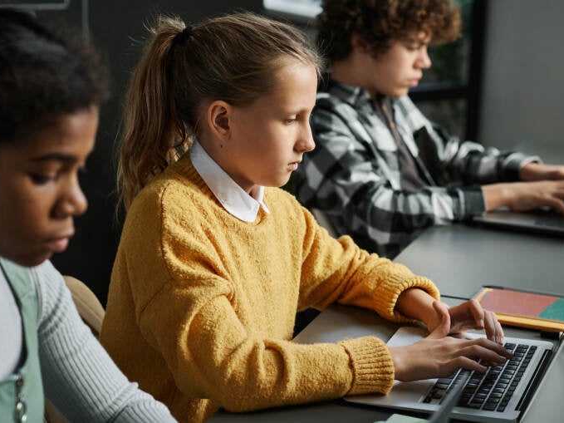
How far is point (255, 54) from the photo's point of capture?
1358 millimetres

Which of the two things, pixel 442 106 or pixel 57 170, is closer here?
pixel 57 170

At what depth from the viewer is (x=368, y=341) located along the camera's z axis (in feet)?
4.17

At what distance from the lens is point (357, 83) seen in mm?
2366

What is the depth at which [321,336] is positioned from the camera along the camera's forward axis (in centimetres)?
144

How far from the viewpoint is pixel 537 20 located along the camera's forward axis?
3.65 m

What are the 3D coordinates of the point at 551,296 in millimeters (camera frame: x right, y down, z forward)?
(514, 162, 1641)

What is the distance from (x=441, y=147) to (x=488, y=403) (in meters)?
1.54

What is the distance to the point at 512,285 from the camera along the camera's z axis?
1732 millimetres

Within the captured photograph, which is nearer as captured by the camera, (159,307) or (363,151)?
(159,307)

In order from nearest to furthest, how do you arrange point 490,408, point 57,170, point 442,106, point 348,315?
point 57,170 < point 490,408 < point 348,315 < point 442,106

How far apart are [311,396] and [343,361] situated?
0.07m

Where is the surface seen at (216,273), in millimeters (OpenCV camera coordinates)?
(-97, 92, 1272)

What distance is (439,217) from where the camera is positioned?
214cm

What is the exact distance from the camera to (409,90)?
146 inches

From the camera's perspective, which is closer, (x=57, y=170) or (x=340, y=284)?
(x=57, y=170)

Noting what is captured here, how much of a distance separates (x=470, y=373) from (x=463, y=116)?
2.72 meters

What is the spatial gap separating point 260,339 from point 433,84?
2.76 metres

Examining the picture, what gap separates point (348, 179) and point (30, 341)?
1278 millimetres

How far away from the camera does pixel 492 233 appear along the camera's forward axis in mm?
2095

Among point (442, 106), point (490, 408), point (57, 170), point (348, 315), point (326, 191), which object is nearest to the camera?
point (57, 170)

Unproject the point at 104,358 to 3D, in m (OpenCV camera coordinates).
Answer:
(-0.22, 0.18, 1.08)

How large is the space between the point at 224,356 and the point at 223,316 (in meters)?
0.05
